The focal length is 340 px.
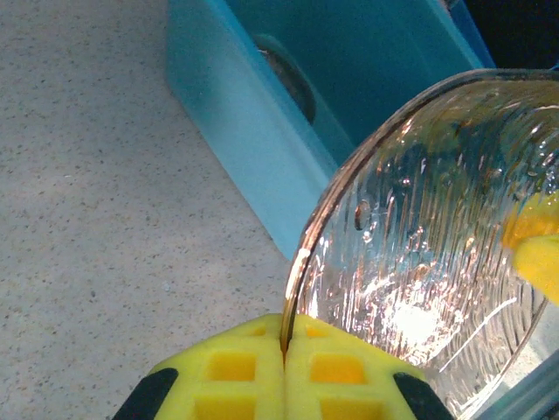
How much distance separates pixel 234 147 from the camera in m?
0.323

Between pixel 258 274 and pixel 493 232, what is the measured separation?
0.260 metres

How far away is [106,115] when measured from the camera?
356 mm

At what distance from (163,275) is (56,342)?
10.2cm

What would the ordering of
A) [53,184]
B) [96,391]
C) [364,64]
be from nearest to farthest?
[96,391]
[53,184]
[364,64]

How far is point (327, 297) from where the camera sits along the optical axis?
10.9 centimetres

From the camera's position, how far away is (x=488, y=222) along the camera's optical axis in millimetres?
144

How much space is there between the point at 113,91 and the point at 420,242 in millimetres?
361

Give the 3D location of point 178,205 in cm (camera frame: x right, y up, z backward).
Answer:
(-10.7, 0.5, -35.9)

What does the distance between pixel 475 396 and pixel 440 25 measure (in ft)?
1.024

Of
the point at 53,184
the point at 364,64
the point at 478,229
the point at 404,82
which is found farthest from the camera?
the point at 364,64

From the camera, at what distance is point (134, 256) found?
329 mm

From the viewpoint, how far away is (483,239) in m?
0.145

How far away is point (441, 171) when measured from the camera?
12.3cm

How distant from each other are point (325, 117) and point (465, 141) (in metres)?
0.353

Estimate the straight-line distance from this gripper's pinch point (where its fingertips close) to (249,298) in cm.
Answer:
27.6

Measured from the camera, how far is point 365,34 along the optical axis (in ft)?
1.235

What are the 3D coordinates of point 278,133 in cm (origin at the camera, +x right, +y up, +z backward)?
(-0.1, 5.3, -23.9)

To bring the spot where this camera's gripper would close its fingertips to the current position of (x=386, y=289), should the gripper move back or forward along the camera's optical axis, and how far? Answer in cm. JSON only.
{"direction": "forward", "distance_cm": 3.3}

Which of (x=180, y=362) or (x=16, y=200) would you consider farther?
(x=16, y=200)

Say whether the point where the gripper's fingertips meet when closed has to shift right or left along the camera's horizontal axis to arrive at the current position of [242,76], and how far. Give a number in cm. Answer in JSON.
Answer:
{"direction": "left", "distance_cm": 2.7}

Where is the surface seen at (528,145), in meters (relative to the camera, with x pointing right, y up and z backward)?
(0.099, 0.025, -0.134)

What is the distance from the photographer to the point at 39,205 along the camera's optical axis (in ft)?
1.018

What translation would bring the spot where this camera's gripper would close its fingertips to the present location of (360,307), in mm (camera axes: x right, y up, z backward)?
(27, 0, -27)

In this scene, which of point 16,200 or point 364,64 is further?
point 364,64

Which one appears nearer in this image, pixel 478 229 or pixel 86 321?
pixel 478 229

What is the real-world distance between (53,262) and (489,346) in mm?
335
